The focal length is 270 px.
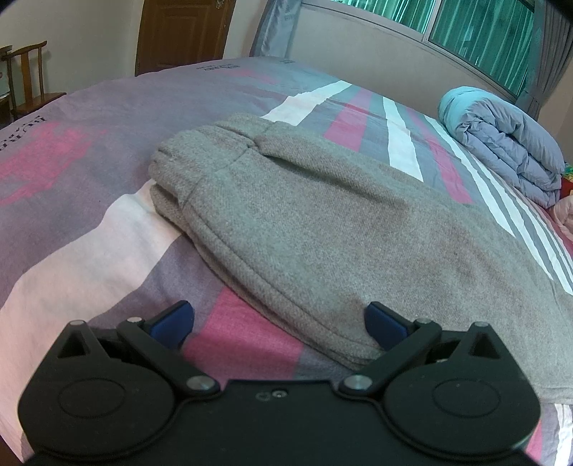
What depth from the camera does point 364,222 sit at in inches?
7.09

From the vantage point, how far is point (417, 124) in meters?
0.677

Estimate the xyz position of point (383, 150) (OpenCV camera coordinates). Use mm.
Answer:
(154, -142, 368)

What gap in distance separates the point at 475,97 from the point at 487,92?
0.111 m

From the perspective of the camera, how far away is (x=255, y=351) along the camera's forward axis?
117mm

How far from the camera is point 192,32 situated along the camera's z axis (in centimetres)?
132.0

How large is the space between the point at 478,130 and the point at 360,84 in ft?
3.124

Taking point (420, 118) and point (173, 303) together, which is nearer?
point (173, 303)

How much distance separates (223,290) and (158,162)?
0.095 metres

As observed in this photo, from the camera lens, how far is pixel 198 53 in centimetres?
142.5

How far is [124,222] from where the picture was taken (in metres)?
0.150

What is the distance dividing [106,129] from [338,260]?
280mm

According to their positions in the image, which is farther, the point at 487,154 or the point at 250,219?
the point at 487,154

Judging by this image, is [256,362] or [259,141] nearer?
[256,362]

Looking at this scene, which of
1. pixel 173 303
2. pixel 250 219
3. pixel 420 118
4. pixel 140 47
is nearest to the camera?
pixel 173 303

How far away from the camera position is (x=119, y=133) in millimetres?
228

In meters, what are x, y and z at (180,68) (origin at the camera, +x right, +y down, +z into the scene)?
(-0.247, -0.425, 0.509)

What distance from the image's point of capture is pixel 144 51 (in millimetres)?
1464

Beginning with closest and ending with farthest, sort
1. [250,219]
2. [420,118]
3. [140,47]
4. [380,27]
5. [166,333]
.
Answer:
[166,333] → [250,219] → [420,118] → [380,27] → [140,47]

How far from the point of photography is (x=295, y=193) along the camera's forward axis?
180 mm

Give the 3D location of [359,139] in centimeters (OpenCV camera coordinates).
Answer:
(11.7, -15.7, 37.2)

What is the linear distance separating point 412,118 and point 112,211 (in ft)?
2.895

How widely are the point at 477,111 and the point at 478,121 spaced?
0.112ft
